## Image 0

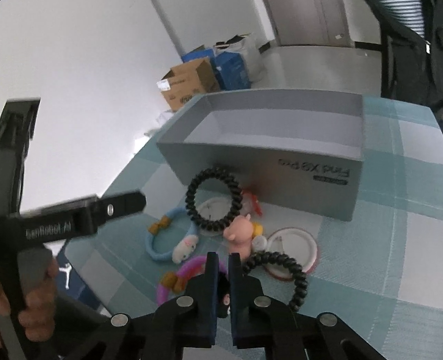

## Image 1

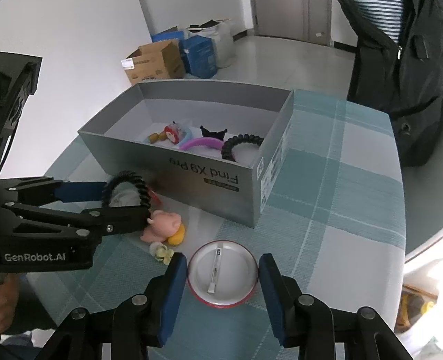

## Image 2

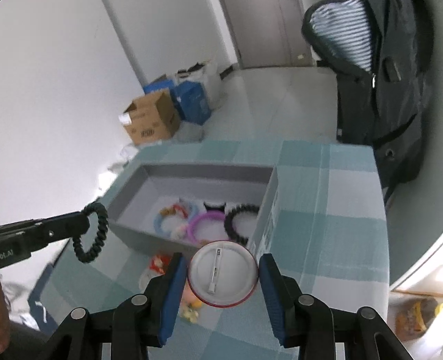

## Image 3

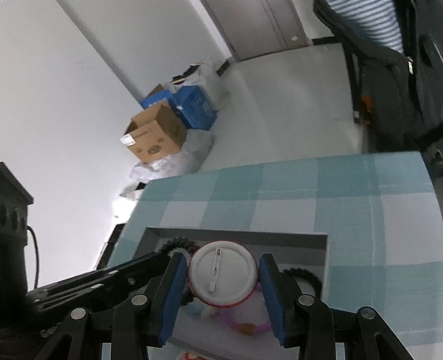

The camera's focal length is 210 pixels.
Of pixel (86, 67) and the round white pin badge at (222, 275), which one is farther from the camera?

pixel (86, 67)

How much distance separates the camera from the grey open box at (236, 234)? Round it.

approximately 16 cm

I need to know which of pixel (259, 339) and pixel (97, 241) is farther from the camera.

pixel (97, 241)

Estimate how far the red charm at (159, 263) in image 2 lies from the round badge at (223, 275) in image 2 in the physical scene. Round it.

approximately 11 cm

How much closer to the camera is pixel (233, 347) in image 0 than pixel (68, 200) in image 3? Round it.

71 cm

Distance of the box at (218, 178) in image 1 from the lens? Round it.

approximately 12 cm

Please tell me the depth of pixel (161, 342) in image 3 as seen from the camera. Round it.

approximately 6 cm

